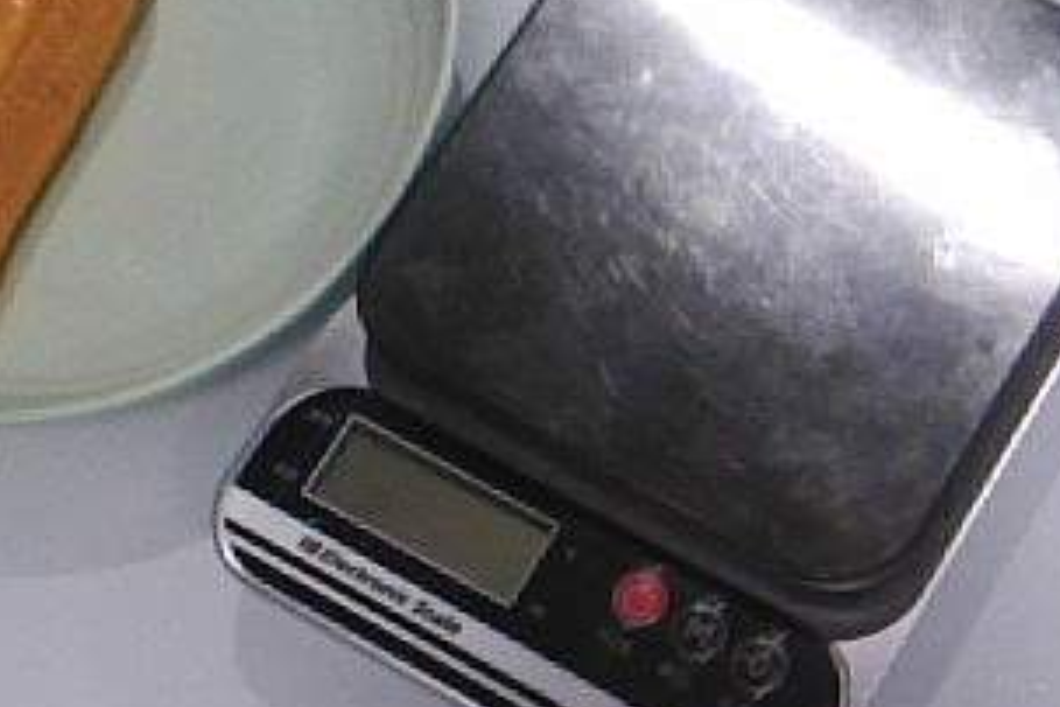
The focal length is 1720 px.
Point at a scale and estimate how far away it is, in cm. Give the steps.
Pixel: (725, 295)
Edge pixels: (430, 162), (988, 483)
Apparent span = √((988 − 430)² + (483 − 162)²) = 644 px
True span ≈ 14.1 cm
Depth = focal length × true span / apparent span = 1720 × 14.1 / 644 = 37.7 cm
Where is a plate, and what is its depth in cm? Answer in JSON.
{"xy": [260, 124], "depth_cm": 42.4}
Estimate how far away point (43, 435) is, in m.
0.410
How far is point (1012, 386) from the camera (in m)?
0.356
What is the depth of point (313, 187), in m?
0.416
